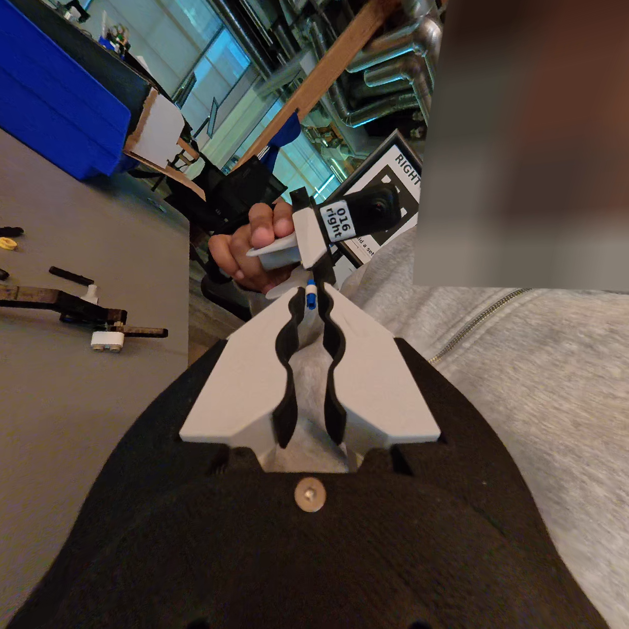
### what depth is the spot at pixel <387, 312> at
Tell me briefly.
It's about 28.5 cm away.

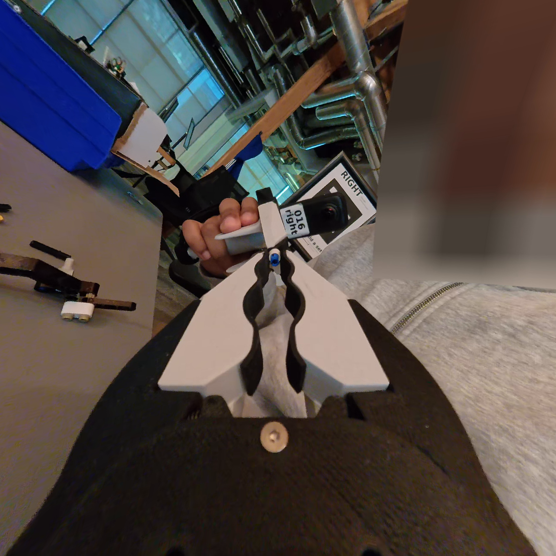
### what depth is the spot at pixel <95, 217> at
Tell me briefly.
It's about 28.0 cm away.

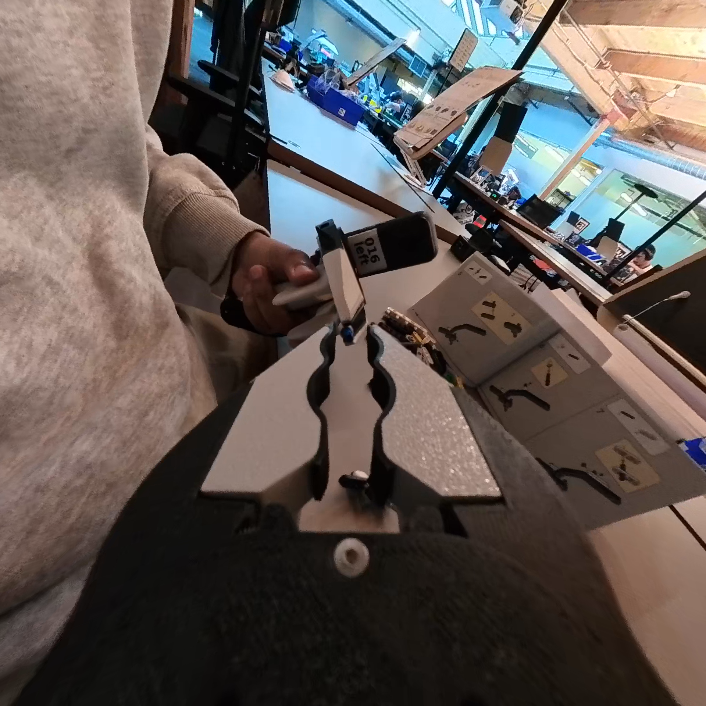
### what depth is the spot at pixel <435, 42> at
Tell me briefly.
It's about 474.6 cm away.

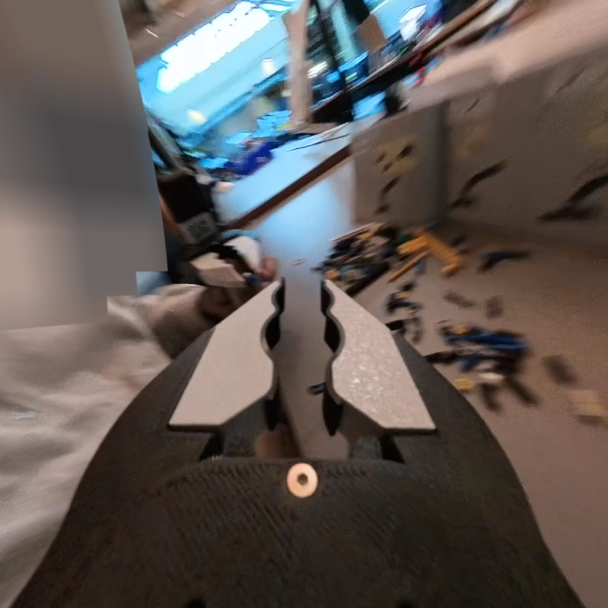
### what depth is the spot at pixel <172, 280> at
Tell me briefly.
It's about 59.6 cm away.

